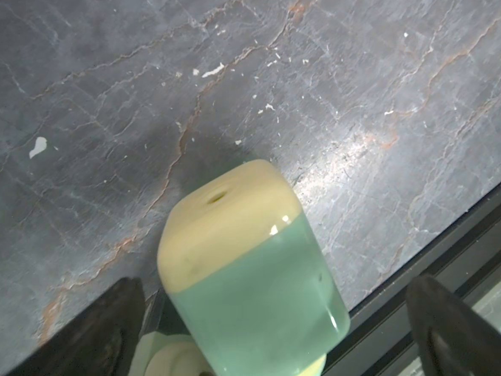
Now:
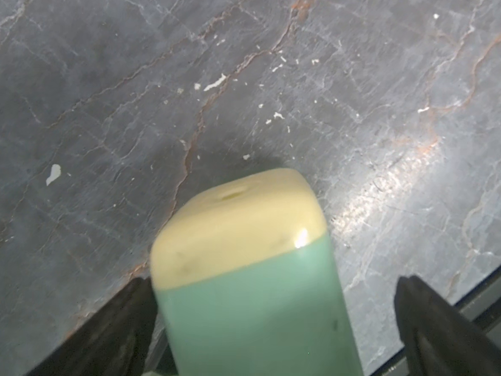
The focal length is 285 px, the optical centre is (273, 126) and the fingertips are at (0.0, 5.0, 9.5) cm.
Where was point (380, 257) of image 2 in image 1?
[344, 233]
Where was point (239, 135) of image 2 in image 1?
[232, 121]
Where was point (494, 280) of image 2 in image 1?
[427, 252]
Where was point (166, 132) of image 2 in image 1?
[162, 113]
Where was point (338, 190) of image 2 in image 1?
[316, 176]
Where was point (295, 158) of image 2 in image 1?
[281, 146]
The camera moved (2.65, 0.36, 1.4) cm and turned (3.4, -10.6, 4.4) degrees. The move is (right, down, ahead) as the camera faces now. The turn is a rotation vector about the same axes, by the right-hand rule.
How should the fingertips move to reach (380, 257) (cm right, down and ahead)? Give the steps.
Match in image 1: (344, 233)
Lens distortion: small
Without the rotation = (344, 233) rotated by (-3.4, 10.6, -4.4) degrees = (416, 253)
Shift in x = 416 − 380 = 36 px
Pixels from centre = 416 − 273 = 143 px
Depth = (focal length × move right − pixels from centre × move ahead) ÷ shift = (285 × 2.65 − 143 × 1.4) ÷ 36 = (755.25 − 200.2) ÷ 36 = 555.05 ÷ 36 = 15.4 cm
Right of the camera ≈ 5.8 cm
Down from the camera ≈ 6.6 cm
From the fingertips = (right, down, depth) − fingertips = (5.8, 6.6, 15.4) − (0.0, 5.0, 9.5) = (5.8, 1.6, 5.9) cm
Between the fingers? no
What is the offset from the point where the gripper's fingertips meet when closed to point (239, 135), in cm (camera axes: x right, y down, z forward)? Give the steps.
Match in image 1: (232, 121)
Lens distortion: small
Without the rotation = (232, 121) rotated by (-3.4, 10.6, -4.4) degrees = (285, 139)
Shift in x = 285 − 239 = 46 px
Pixels from centre = 285 − 273 = 12 px
Depth = (focal length × move right − pixels from centre × move ahead) ÷ shift = (285 × 2.65 − 12 × 1.4) ÷ 46 = (755.25 − 16.8) ÷ 46 = 738.45 ÷ 46 = 16.1 cm
Right of the camera = (x − centre x) × depth ÷ focal length = (239 − 273) × 16.1 ÷ 285 = -1.9 cm
Down from the camera = (y − centre y) × depth ÷ focal length = (135 − 126) × 16.1 ÷ 285 = 0.5 cm
From the fingertips = (right, down, depth) − fingertips = (-1.9, 0.5, 16.1) − (0.0, 5.0, 9.5) = (-1.9, -4.5, 6.6) cm
Between the fingers? no
